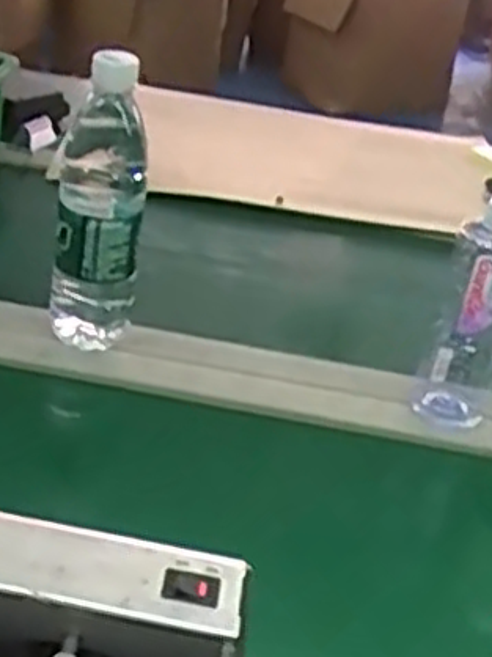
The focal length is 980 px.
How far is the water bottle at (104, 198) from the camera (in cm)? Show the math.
Endpoints: (98, 50), (98, 351)
Physical span ≈ 22.9 cm
Span in the image = 351 - 50 = 301 px
Distance from the camera = focal length × physical span / span in the image = 980 × 22.9 / 301 = 74.6 cm
